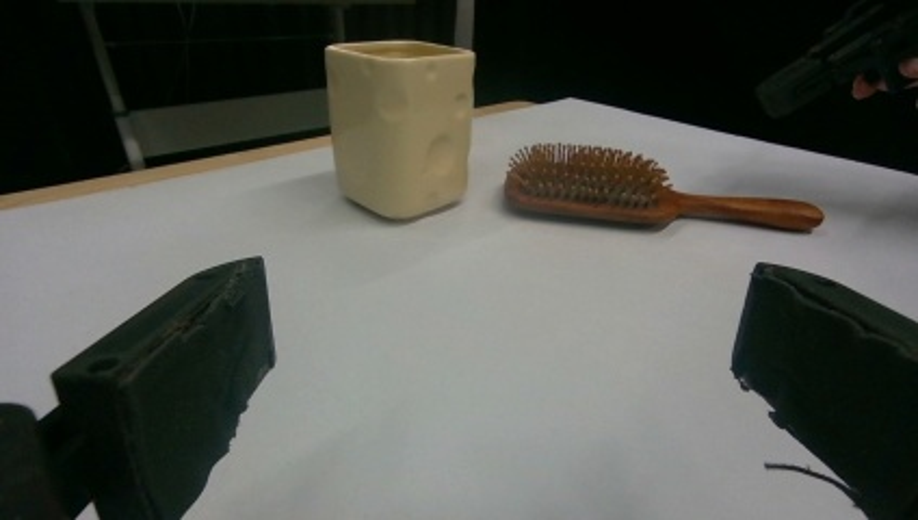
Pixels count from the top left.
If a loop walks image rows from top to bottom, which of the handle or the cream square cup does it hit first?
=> the cream square cup
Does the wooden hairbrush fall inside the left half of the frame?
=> no
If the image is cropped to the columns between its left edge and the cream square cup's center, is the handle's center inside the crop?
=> no
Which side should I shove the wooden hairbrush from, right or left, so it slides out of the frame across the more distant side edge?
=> right
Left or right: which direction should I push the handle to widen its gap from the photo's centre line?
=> right
